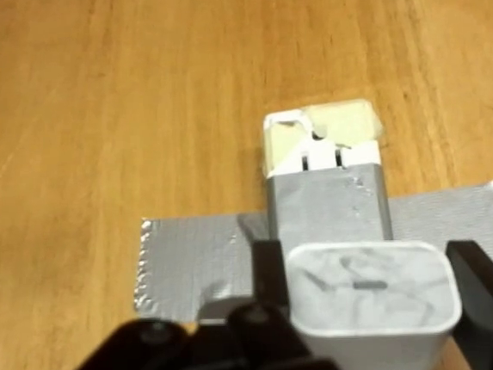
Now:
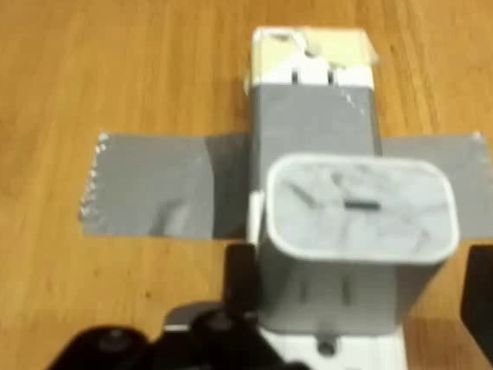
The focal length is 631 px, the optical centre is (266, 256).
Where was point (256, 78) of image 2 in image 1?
[269, 171]
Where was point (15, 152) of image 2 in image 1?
[71, 248]
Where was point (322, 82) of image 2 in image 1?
[330, 165]
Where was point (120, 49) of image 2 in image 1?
[150, 129]
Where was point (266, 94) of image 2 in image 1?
[279, 186]
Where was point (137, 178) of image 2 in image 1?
[180, 264]
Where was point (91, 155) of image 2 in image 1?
[137, 244]
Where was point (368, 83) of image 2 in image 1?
[374, 159]
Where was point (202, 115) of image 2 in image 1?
[232, 190]
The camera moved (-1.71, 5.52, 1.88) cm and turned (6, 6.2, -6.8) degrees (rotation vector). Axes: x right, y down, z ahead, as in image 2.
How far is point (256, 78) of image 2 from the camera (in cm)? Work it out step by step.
Match in image 1: (269, 171)
Lens distortion: small
With the camera's turn undone = (269, 171) rotated by (-6, -6.2, 6.8) degrees = (207, 234)
Parallax in y = 234 - 78 = 156 px
Pixels from centre = 234 - 256 = -22 px
Depth = (focal length * move down - pixels from centre * move ahead) / parallax = (631 * 5.52 - (-22) * 1.88) / 156 = (3483.12 - (-41.36)) / 156 = 3524.48 / 156 = 22.6 cm
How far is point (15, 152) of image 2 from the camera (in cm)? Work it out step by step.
Match in image 1: (71, 248)
Lens distortion: small
With the camera's turn undone = (71, 248) rotated by (-6, -6.2, 6.8) degrees = (-9, 287)
Parallax in y = 287 - 152 = 135 px
Pixels from centre = 287 - 256 = 31 px
Depth = (focal length * move down - pixels from centre * move ahead) / parallax = (631 * 5.52 - 31 * 1.88) / 135 = (3483.12 - 58.28) / 135 = 3424.84 / 135 = 25.4 cm
